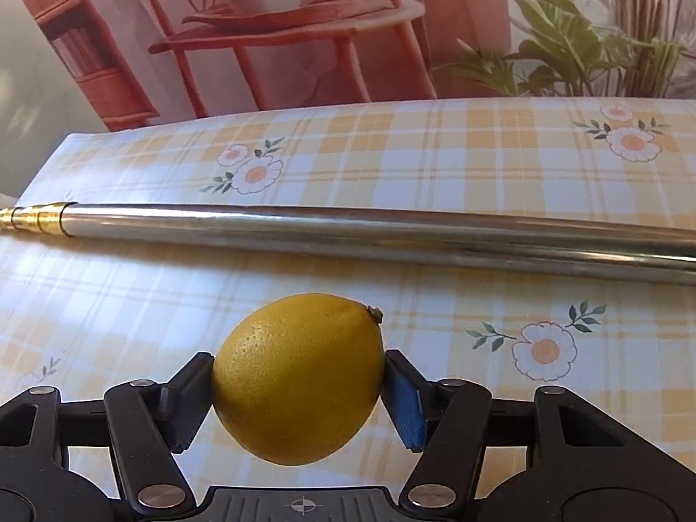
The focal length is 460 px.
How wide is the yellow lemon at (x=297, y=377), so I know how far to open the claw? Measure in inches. 1.8 inches
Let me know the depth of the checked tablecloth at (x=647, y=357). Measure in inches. 6.4 inches
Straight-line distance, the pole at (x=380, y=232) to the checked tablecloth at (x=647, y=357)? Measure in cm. 14.7 centimetres
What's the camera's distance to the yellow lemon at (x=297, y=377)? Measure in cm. 11.3 centimetres
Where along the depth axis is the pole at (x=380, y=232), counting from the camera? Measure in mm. 227 millimetres
